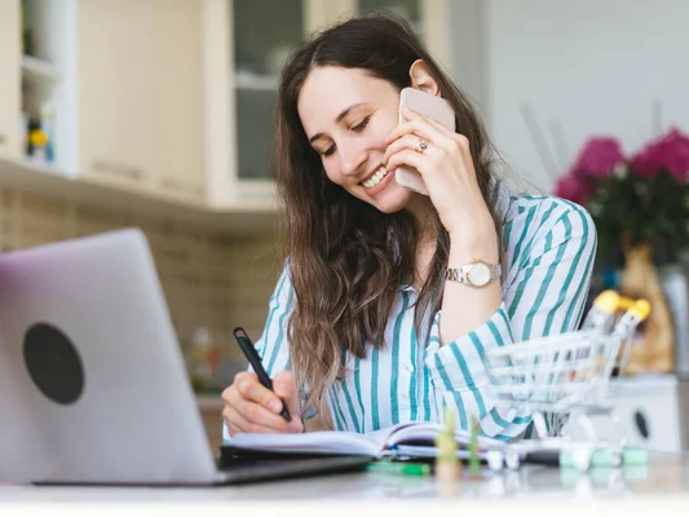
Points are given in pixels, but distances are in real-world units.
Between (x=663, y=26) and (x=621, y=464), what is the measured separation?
2.72 metres

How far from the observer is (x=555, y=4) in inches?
139

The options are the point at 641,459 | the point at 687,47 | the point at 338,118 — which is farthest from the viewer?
the point at 687,47

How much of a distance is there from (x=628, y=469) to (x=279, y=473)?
27cm

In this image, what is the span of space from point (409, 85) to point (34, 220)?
6.06 feet

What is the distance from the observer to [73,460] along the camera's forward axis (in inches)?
32.9

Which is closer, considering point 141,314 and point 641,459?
point 141,314

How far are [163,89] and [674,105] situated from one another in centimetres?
158

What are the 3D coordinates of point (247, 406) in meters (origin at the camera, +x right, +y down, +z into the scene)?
(-0.10, 0.16, 1.14)

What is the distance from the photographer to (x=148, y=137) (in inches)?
124

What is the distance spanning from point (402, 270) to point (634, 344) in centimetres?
154

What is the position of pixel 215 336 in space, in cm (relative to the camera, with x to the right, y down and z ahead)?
(-48, 29, 392)

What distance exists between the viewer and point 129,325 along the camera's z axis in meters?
0.73

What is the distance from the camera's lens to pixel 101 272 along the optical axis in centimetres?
73

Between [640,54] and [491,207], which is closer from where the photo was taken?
[491,207]

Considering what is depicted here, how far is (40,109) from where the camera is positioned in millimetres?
2801

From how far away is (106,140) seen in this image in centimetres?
293

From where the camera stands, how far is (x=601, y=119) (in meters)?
3.40

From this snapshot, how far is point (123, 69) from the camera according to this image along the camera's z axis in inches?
121

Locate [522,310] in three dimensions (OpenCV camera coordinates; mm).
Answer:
(216, 63, 1284)

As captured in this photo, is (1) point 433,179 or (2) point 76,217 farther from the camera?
(2) point 76,217

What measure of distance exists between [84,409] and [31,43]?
2.23m

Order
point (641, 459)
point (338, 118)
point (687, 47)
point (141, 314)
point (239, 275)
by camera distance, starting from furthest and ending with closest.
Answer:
1. point (239, 275)
2. point (687, 47)
3. point (338, 118)
4. point (641, 459)
5. point (141, 314)
